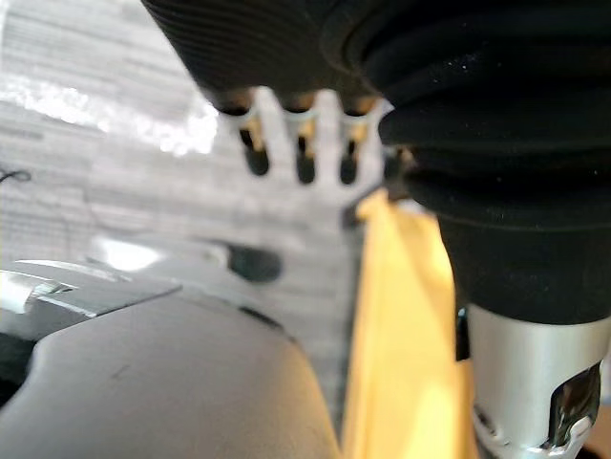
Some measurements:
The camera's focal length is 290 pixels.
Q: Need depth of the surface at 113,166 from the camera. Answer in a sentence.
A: Along the camera's viewing axis, the surface at 113,166 is 50.8 cm out.
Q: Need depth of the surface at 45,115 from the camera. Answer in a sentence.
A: Along the camera's viewing axis, the surface at 45,115 is 48.4 cm out.
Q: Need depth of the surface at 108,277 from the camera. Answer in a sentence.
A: Along the camera's viewing axis, the surface at 108,277 is 17.5 cm out.
